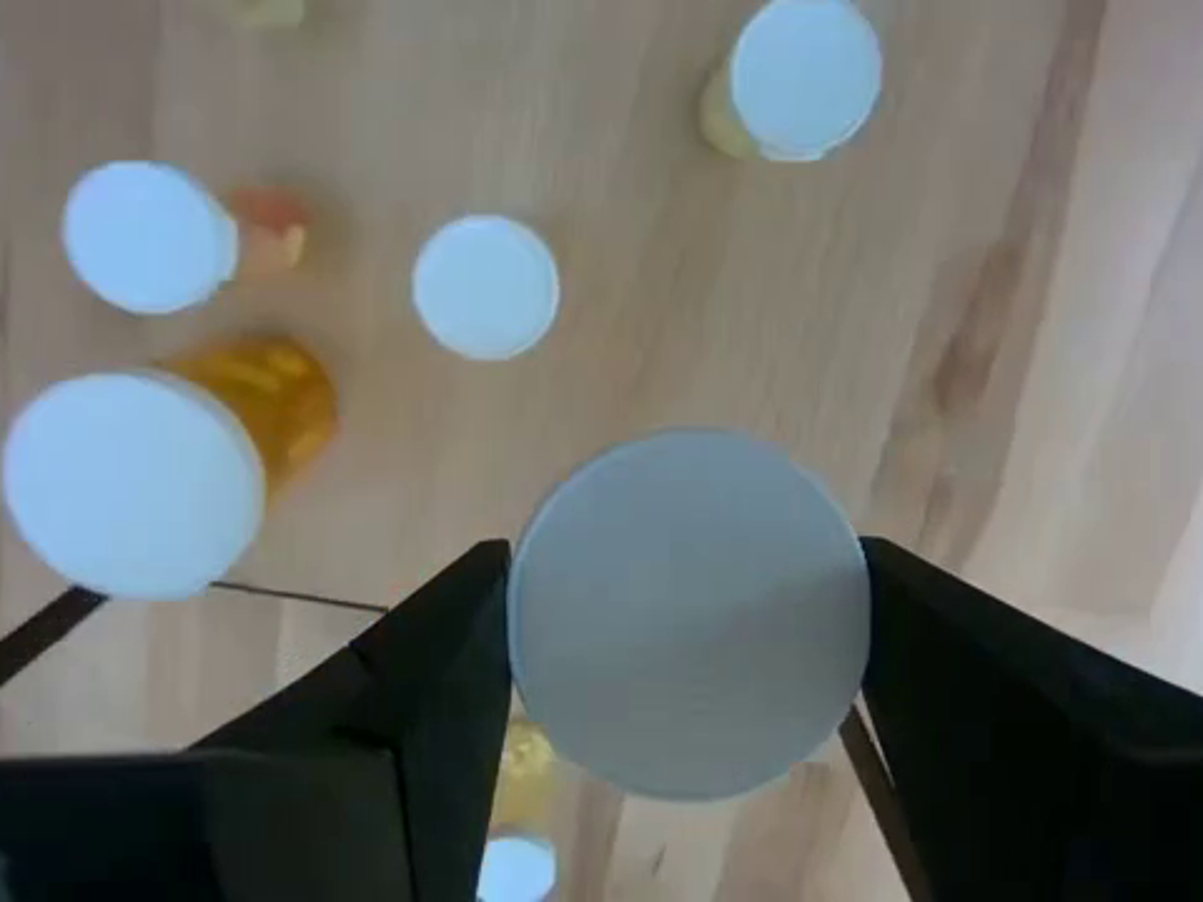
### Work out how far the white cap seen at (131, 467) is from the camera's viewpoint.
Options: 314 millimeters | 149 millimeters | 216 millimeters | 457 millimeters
149 millimeters

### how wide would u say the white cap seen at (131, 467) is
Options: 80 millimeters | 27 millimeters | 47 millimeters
47 millimeters

